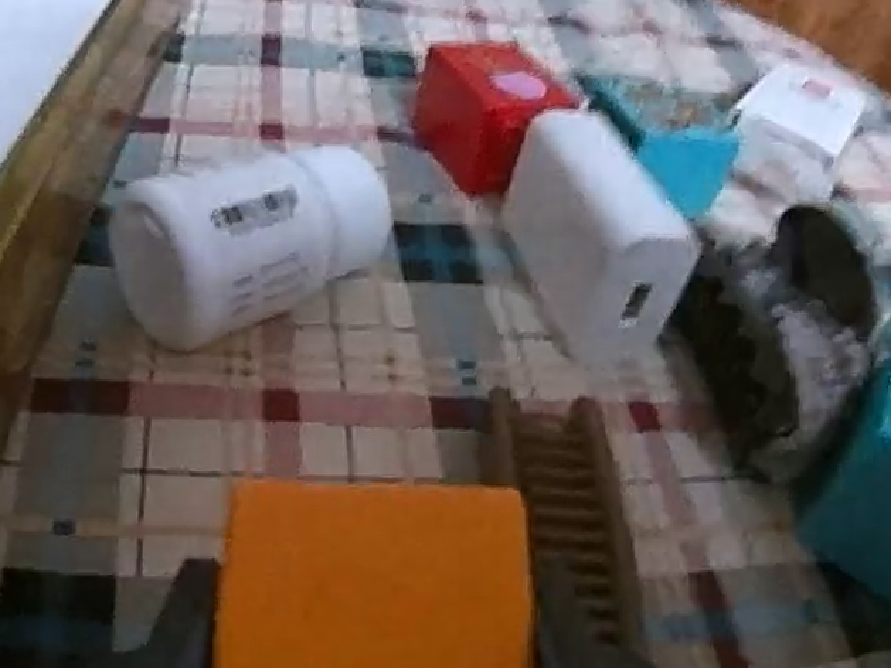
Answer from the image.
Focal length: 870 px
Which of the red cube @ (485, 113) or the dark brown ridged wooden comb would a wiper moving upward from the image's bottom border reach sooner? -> the dark brown ridged wooden comb
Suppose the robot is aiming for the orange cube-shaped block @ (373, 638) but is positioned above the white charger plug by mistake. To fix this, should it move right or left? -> left
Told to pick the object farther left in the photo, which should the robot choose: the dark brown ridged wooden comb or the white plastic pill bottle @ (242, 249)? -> the white plastic pill bottle
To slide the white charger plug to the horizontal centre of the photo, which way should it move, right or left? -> left
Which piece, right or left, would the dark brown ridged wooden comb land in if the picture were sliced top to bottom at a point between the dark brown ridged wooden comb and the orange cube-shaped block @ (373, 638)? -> right
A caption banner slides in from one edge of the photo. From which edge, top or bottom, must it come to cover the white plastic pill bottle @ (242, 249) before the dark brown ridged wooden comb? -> top
